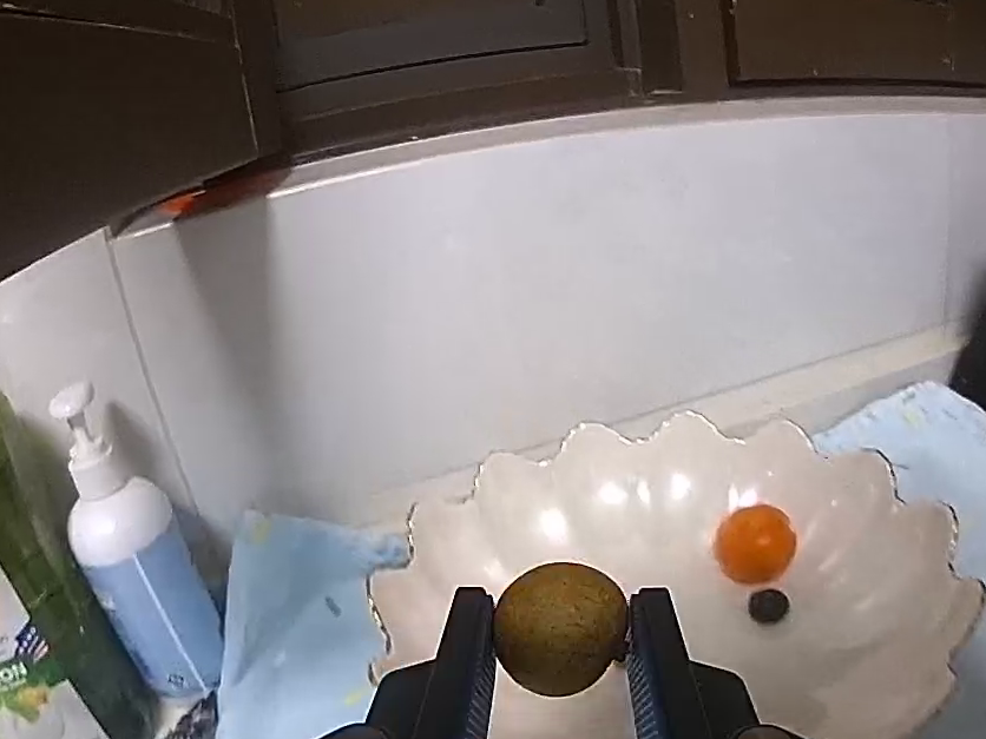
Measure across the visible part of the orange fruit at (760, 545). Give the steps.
Real span ~ 4.7 cm
Edges: (712, 545), (797, 545)
Apparent span = 797 - 712 = 85 px
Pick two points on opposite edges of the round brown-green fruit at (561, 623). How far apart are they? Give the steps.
Real span ~ 2.2 cm
Edges: (561, 562), (561, 698)
Apparent span = 698 - 562 = 136 px
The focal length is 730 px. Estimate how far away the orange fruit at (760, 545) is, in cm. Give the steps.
Distance = focal length * real span / apparent span = 730 * 4.7 / 85 = 40.4 cm
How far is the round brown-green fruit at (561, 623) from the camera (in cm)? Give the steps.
Distance = focal length * real span / apparent span = 730 * 2.2 / 136 = 11.8 cm
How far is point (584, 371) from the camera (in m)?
0.447
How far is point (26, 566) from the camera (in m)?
0.260
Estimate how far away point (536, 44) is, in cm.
49.5
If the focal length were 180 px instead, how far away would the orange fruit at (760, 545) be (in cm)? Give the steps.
Distance = focal length * real span / apparent span = 180 * 4.7 / 85 = 10.0 cm
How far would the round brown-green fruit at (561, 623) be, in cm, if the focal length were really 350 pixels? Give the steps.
Distance = focal length * real span / apparent span = 350 * 2.2 / 136 = 5.7 cm
